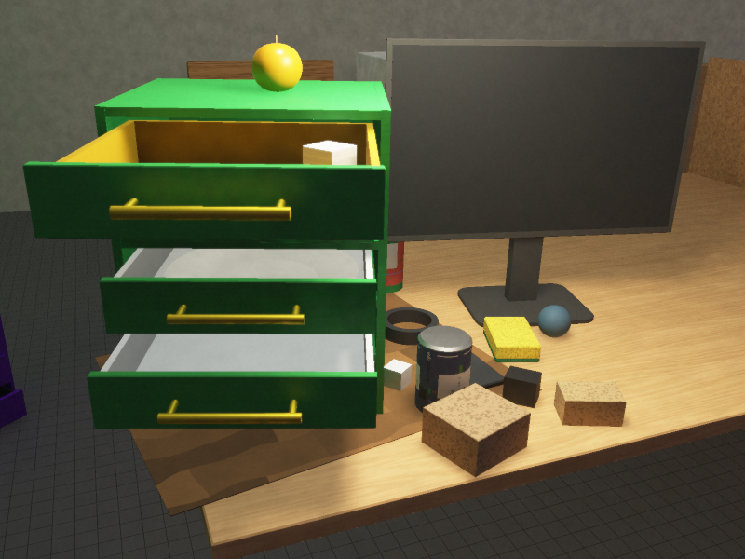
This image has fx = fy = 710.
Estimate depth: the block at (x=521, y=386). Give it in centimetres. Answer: 99 cm
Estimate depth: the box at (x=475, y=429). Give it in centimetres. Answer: 85 cm
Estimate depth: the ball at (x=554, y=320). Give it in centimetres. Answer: 118 cm
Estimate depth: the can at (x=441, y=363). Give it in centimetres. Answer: 93 cm
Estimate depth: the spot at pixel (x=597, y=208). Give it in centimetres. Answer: 127 cm
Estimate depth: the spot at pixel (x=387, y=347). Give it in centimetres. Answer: 116 cm
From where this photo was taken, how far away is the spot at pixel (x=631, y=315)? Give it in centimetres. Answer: 130 cm
